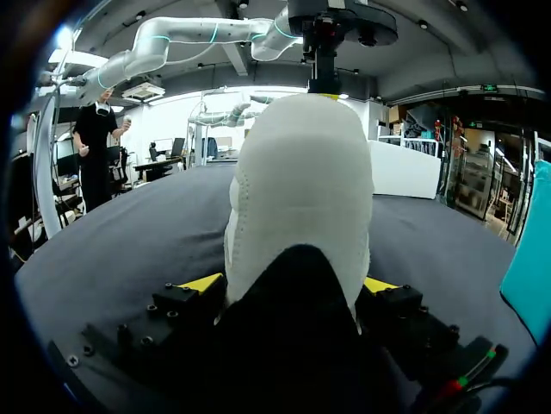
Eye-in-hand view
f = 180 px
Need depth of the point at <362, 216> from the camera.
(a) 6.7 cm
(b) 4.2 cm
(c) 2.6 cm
a
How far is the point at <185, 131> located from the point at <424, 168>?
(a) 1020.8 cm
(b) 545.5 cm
b
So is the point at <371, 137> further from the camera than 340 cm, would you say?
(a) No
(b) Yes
b
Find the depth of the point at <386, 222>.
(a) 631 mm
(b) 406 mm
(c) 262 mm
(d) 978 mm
c
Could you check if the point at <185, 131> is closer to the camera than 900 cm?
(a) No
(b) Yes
b
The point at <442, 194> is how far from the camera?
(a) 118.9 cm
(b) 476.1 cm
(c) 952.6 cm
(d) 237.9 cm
d
